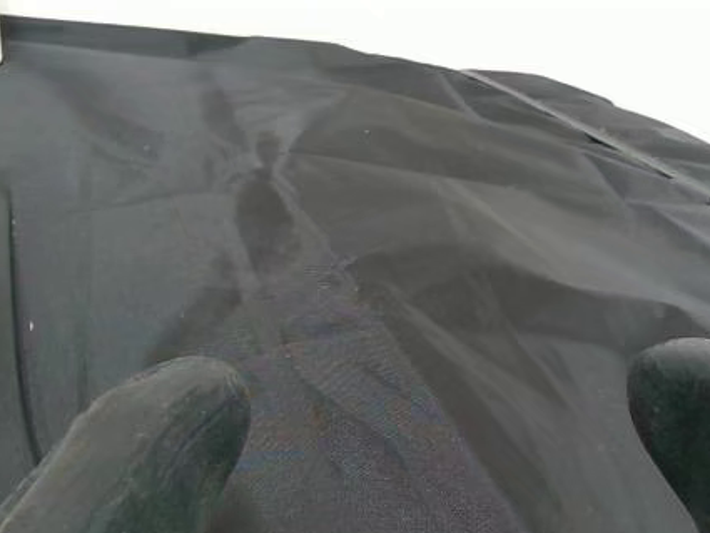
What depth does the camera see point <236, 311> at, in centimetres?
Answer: 22.6 cm.
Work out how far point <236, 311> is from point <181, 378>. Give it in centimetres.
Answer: 14.0 cm.
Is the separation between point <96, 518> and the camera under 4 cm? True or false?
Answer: False.
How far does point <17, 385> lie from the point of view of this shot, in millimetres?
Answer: 191 mm.
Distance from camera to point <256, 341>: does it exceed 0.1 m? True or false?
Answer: True.
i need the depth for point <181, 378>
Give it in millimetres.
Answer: 87 mm.
